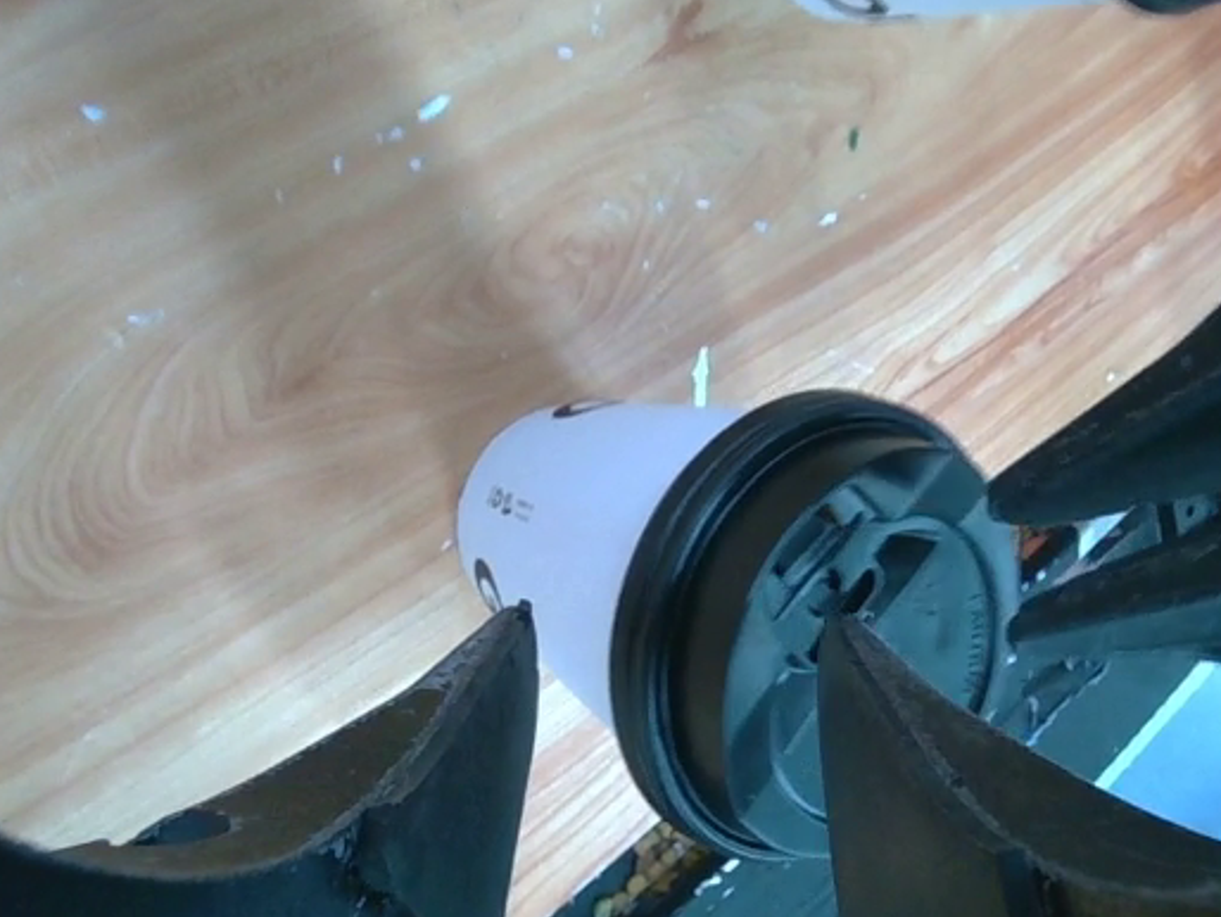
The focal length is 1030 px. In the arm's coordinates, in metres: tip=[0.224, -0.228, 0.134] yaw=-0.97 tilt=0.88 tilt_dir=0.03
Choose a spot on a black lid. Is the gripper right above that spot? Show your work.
Black lid: at (825, 521)
Going straight down, the gripper lands at: (613, 599)
Gap right in the image ≈ 0.031 m
Gap up in the image ≈ 0.012 m
Image right, in the arm's axes = (cos(yaw), sin(yaw)) = (cos(-0.97), sin(-0.97)) = (0.565, -0.825)
Image up, in the arm's axes = (-sin(yaw), cos(yaw)) = (0.825, 0.565)
Move = gap right × image right + gap up × image up = 0.031 × (0.565, -0.825) + 0.012 × (0.825, 0.565) = (0.027, -0.019) m
New position = tip + move = (0.224, -0.228) + (0.027, -0.019) = (0.251, -0.247) m
Distance to move = √(0.027² + (-0.019)²) = 0.033 m
Lined up (within 0.02 m)? 0.033 ≥ 0.02, so no
